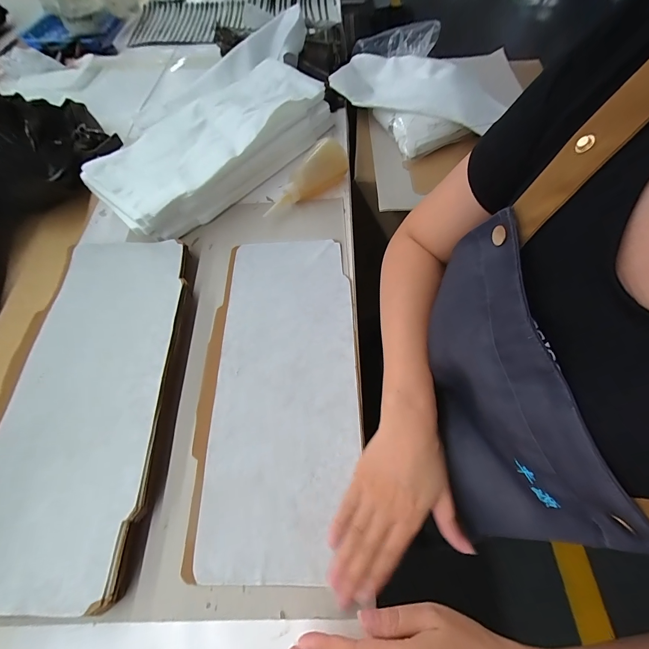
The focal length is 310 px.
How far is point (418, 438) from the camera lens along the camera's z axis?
11.68 inches

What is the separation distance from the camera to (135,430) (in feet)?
1.153

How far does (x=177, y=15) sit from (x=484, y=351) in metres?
1.387

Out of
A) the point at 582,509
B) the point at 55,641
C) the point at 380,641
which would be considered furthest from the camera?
the point at 55,641

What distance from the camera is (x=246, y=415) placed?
1.209 feet

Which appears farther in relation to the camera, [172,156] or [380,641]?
[172,156]

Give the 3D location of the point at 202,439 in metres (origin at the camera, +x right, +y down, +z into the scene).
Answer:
(-0.144, 0.135, 0.368)

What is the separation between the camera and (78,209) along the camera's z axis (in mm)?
531

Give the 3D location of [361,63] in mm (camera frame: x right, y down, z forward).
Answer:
(86, -597, 715)

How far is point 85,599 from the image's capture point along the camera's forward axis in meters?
0.282

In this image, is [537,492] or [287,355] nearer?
[537,492]

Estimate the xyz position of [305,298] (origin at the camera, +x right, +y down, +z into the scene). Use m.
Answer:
(-0.027, -0.037, 0.451)

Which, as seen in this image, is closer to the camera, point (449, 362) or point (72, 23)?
point (449, 362)

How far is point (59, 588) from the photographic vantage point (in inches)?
11.34

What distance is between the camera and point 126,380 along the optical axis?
1.222 feet

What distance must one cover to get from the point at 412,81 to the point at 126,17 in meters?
0.920

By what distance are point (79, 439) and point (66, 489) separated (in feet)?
0.164

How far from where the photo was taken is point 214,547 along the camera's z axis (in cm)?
31.5

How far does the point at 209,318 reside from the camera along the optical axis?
447mm

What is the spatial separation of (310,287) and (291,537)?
305mm

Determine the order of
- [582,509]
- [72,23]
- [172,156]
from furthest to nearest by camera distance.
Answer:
[72,23] → [172,156] → [582,509]

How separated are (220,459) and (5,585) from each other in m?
0.209

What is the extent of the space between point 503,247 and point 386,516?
0.849 feet
